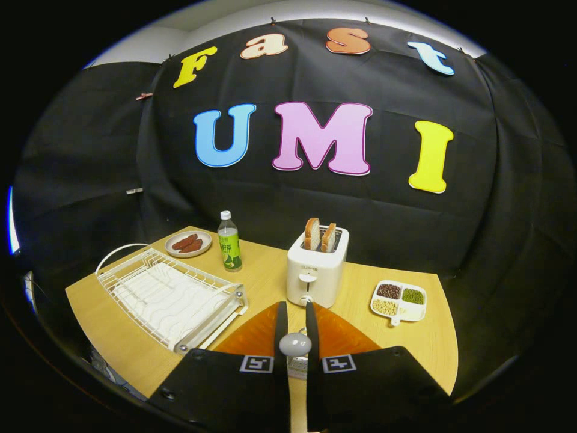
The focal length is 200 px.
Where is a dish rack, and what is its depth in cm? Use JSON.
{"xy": [183, 304], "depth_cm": 39.4}
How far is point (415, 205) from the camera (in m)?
0.618
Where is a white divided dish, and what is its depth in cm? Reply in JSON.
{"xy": [402, 310], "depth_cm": 39.1}
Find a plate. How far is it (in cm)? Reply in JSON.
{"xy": [183, 235], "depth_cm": 73.5}
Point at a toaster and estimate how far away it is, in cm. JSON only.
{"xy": [314, 278], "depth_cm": 38.1}
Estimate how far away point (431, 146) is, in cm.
52.9
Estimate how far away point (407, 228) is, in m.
0.656
